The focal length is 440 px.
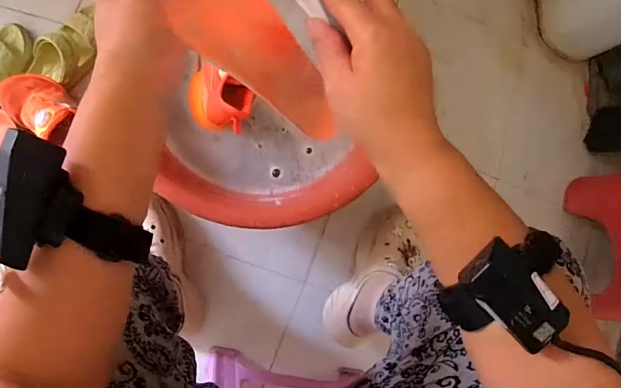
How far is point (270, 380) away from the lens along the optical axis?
2.486 feet

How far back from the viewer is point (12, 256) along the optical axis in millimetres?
188

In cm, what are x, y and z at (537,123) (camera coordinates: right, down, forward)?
(48.4, -13.7, 83.7)

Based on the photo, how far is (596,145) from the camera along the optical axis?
851 mm

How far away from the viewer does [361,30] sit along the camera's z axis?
251 millimetres

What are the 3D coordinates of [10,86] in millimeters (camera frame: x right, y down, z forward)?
(-507, -177, 609)

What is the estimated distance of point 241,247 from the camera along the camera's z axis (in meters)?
0.760

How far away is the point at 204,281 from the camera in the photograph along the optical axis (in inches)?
29.55

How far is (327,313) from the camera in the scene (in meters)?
0.757

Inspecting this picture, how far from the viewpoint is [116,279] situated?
24.8cm

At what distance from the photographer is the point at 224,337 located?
0.756m

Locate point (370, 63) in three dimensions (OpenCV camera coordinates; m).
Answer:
(0.036, -0.076, 0.251)
